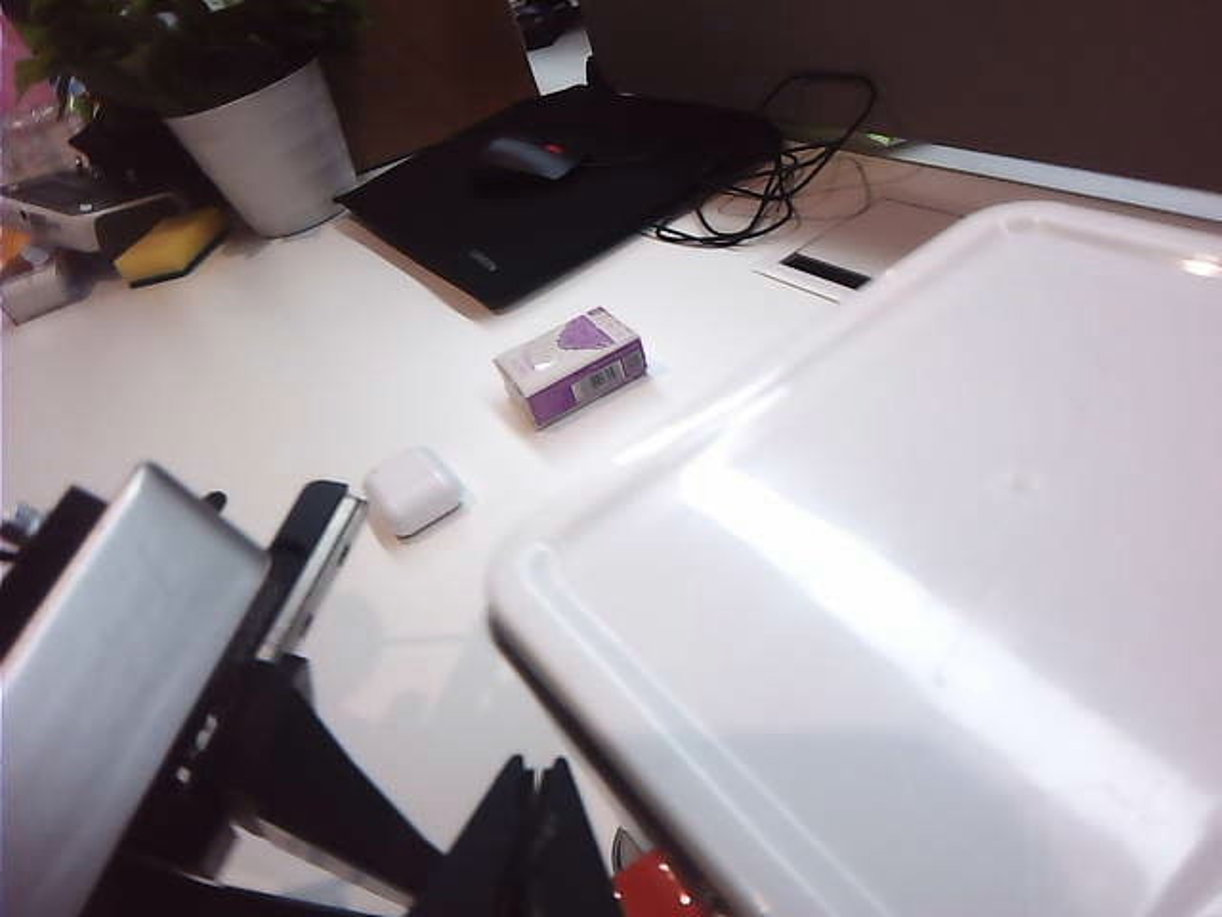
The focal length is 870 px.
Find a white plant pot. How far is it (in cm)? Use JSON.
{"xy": [270, 148], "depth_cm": 84.1}
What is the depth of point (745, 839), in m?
0.12
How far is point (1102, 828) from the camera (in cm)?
10.5
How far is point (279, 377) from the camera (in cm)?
64.4
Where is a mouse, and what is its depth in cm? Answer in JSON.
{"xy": [510, 153], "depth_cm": 73.5}
